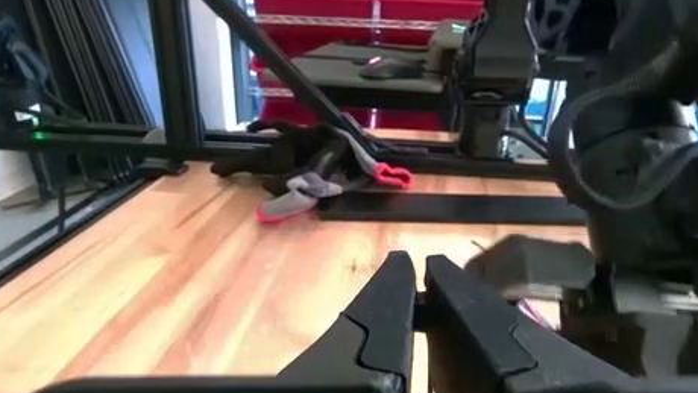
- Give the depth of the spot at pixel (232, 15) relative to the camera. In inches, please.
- around 20.8 inches
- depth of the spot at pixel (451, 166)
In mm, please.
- around 546 millimetres
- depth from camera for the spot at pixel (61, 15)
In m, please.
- around 2.171 metres
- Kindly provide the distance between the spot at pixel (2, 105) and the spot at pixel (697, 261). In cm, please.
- around 71.3 centimetres
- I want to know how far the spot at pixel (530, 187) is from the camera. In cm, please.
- around 52.1 centimetres
